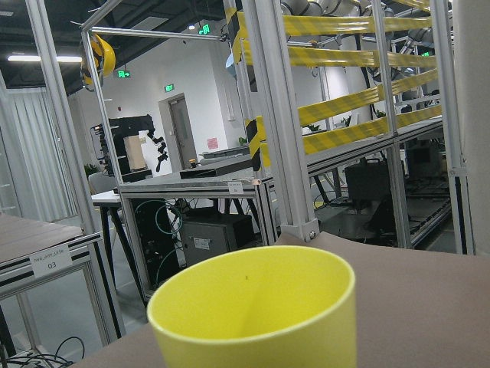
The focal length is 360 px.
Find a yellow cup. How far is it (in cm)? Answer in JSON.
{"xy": [264, 307], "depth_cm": 16.0}
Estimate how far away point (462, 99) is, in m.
0.801
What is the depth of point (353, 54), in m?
1.834
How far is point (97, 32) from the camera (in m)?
2.044
